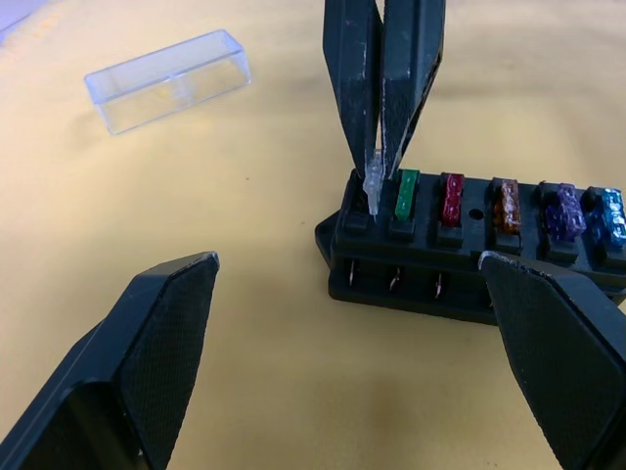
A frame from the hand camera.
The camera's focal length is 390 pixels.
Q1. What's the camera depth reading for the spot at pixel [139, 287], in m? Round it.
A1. 0.07 m

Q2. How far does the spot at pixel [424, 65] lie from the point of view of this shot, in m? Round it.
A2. 0.10 m

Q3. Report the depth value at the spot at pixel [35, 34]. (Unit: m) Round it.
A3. 0.33 m

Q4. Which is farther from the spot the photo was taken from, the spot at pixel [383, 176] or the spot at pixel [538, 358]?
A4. the spot at pixel [383, 176]

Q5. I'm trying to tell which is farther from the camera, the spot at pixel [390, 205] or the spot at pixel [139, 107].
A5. the spot at pixel [139, 107]

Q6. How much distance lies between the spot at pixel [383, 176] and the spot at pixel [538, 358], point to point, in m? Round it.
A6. 0.07 m

